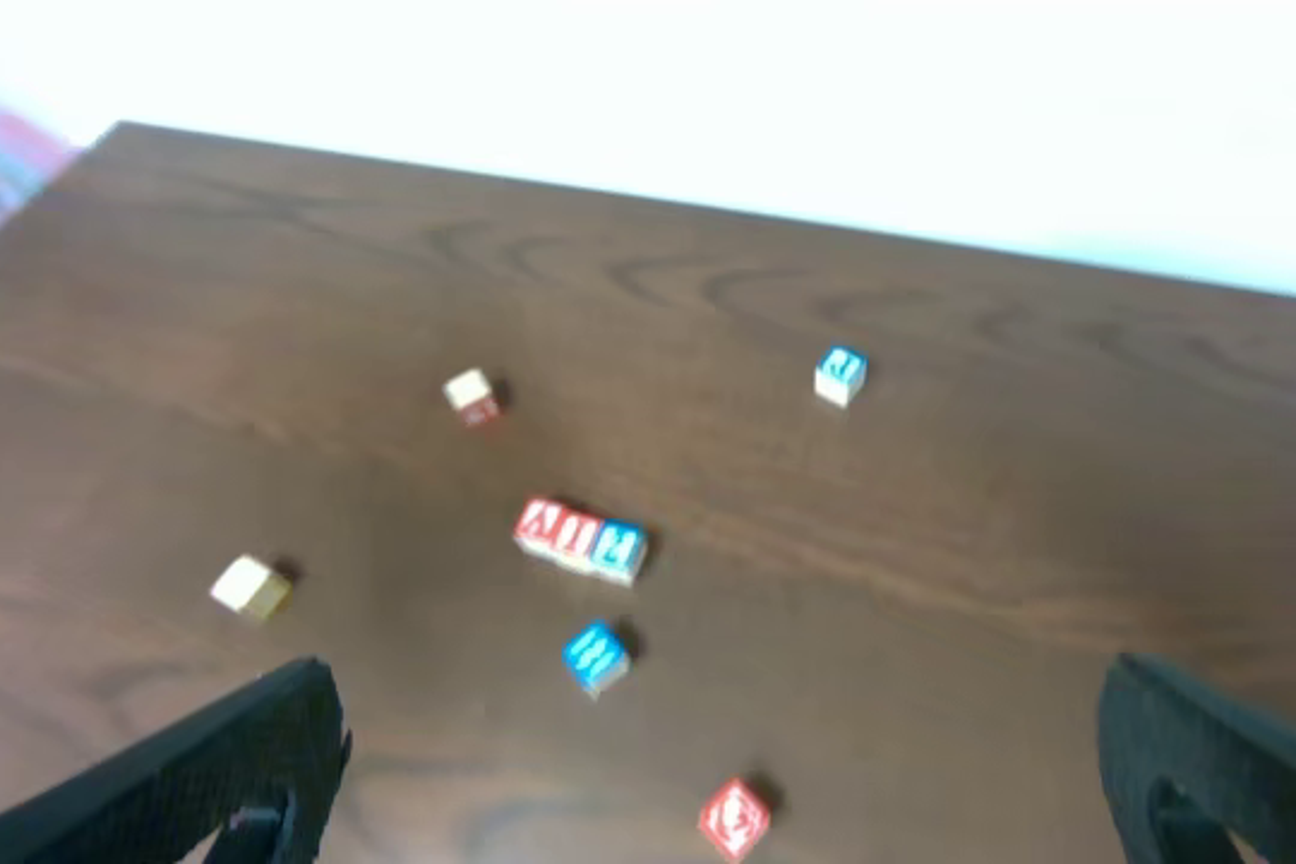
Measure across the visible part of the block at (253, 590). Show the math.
Actual span ≈ 4.4 cm
Endpoints: (225, 572), (277, 606)
Span in pixels = √((277 − 225)² + (606 − 572)²) = 62 px
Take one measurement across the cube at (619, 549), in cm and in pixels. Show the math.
Actual span ≈ 4.3 cm
Endpoints: (609, 580), (628, 523)
Span in pixels = √((628 − 609)² + (580 − 523)²) = 60 px
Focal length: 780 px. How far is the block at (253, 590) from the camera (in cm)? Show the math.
Distance = focal length × actual span ÷ span in pixels = 780 × 4.4 ÷ 62 = 55.4 cm
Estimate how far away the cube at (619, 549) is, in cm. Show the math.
Distance = focal length × actual span ÷ span in pixels = 780 × 4.3 ÷ 60 = 55.9 cm
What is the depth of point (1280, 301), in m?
0.648
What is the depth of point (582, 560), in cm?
55.6
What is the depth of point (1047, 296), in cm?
67.3
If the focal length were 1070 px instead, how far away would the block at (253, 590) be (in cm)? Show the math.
Distance = focal length × actual span ÷ span in pixels = 1070 × 4.4 ÷ 62 = 75.9 cm
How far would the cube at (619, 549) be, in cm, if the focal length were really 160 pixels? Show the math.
Distance = focal length × actual span ÷ span in pixels = 160 × 4.3 ÷ 60 = 11.5 cm
